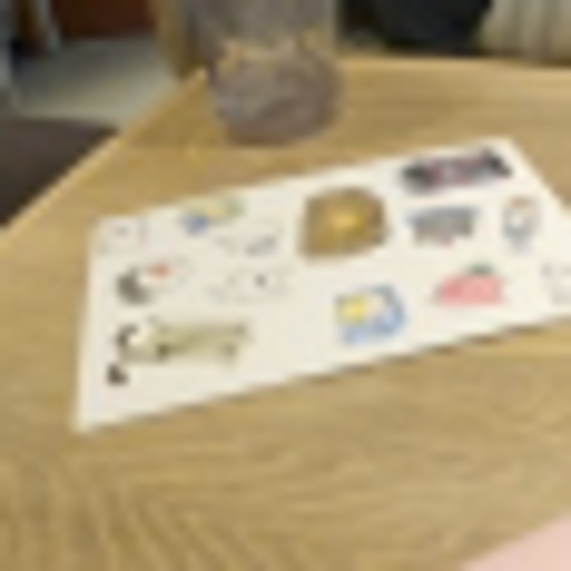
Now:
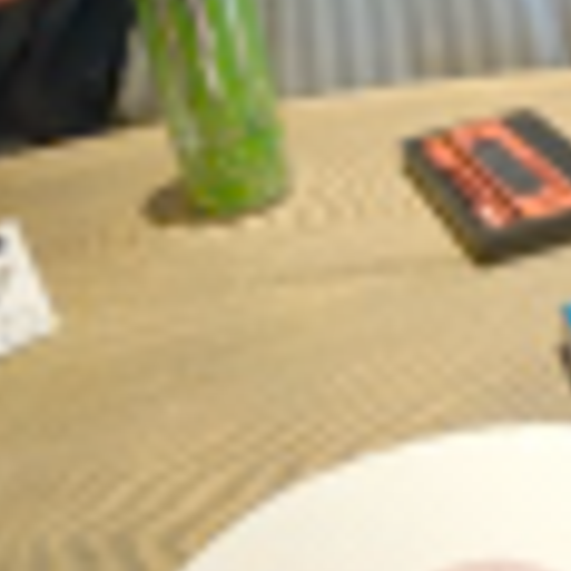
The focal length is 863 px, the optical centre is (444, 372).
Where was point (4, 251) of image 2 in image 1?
[512, 178]
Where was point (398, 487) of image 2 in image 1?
out of view
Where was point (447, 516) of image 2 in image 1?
out of view
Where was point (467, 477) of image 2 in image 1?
out of view
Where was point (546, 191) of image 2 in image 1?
out of view
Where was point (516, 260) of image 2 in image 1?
out of view
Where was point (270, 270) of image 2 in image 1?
out of view
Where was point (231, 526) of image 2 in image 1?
out of view
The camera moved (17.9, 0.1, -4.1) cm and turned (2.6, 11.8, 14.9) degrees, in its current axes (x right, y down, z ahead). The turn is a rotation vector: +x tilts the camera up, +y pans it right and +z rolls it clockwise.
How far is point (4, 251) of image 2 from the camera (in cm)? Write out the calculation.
Same point in image 1: (512, 178)
Lens distortion: too large to triangulate
Depth by eye: about 44.7 cm
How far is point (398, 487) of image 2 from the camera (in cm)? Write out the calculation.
Same point in image 1: out of view, so can't triangulate
Depth by eye: about 27.0 cm
